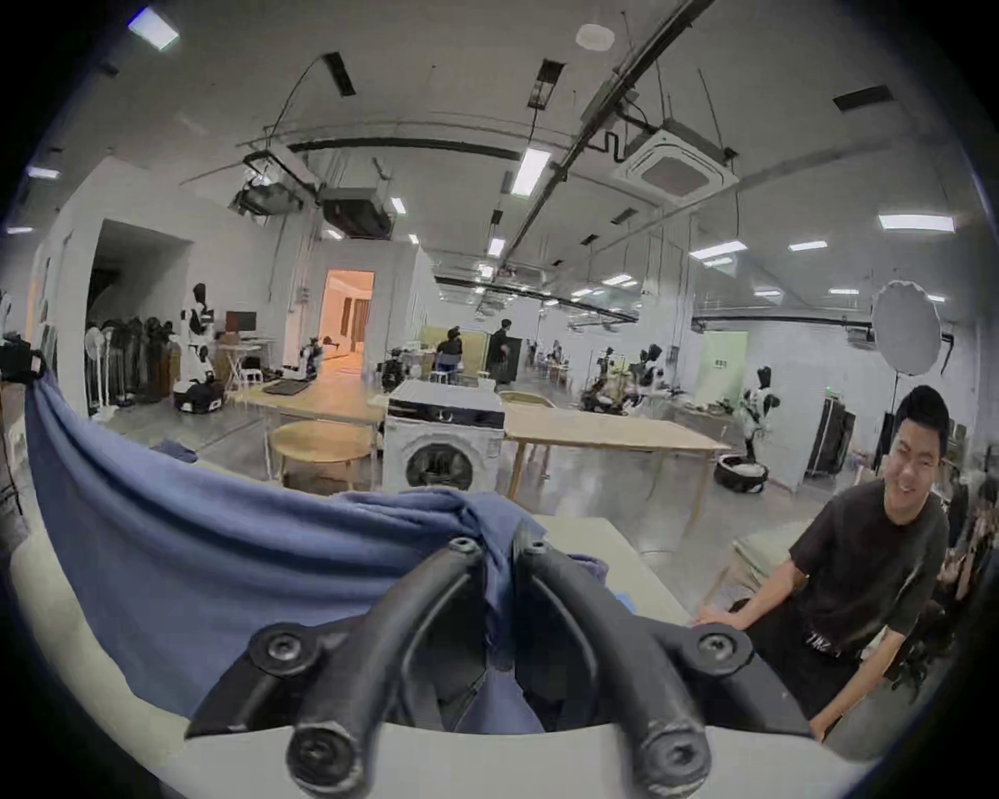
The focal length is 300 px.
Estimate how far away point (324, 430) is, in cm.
182.8
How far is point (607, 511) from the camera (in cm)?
226.8
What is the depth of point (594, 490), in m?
2.65
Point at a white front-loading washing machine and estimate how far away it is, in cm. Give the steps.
Pixel: (442, 431)
Opposite edges: (383, 435), (503, 439)
Apparent span = √((503 - 383)² + (439 - 435)²) = 120 px
Physical span ≈ 58.6 cm
Depth = focal length × physical span / apparent span = 300 × 58.6 / 120 = 146.5 cm
